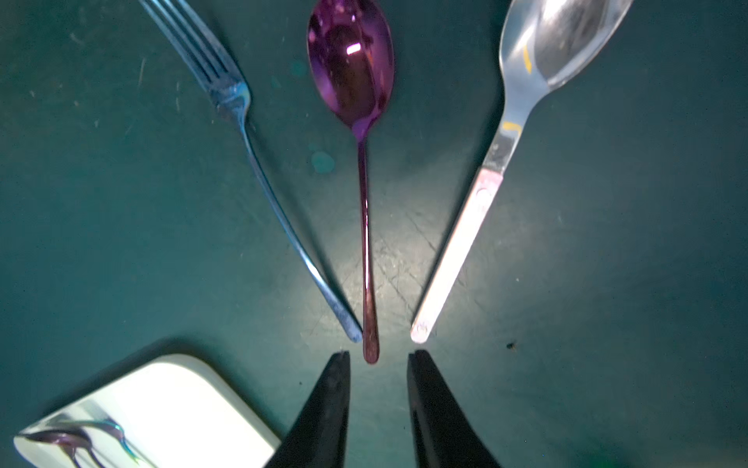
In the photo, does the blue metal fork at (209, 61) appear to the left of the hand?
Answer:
yes
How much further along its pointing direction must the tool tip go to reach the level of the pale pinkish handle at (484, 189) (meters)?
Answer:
0.067 meters
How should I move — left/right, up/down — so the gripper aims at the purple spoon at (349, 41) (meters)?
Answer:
left by 0.016 meters, then up by 0.105 meters
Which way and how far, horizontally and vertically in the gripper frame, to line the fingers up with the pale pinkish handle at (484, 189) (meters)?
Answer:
right by 0.052 meters, then up by 0.045 meters
